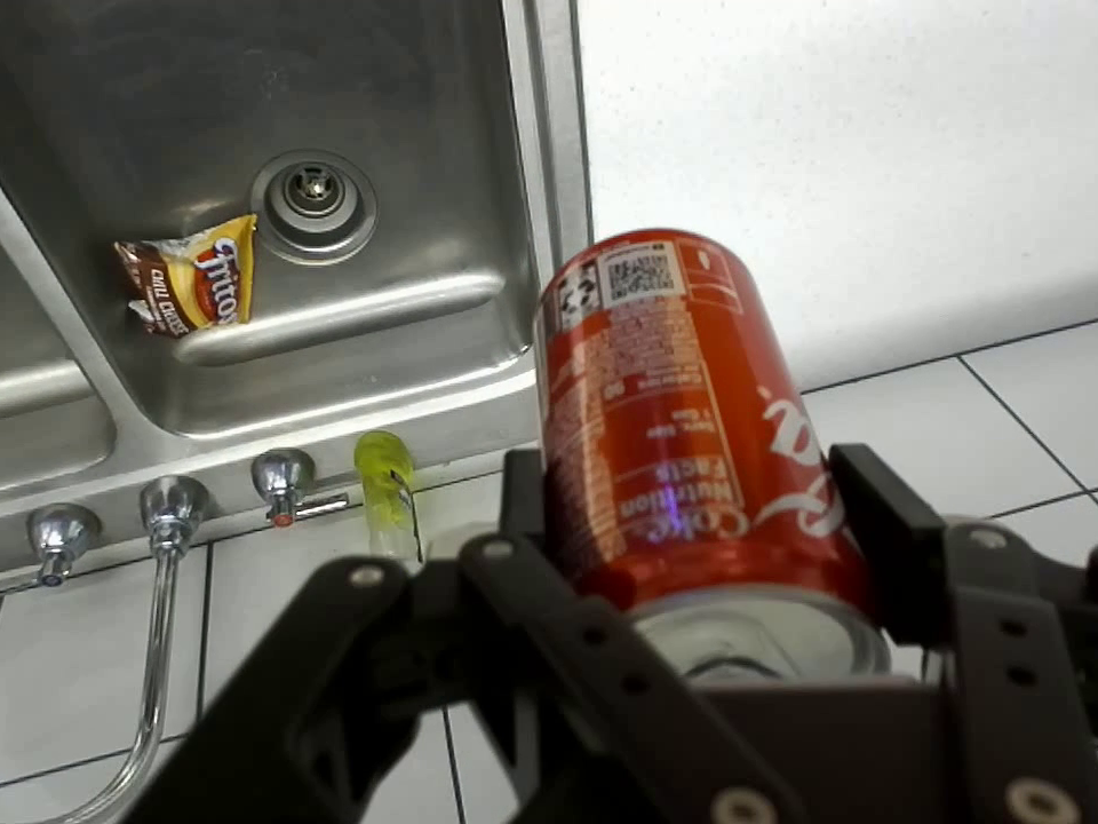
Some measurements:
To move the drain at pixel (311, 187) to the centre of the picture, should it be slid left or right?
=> right
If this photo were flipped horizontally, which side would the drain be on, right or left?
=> right
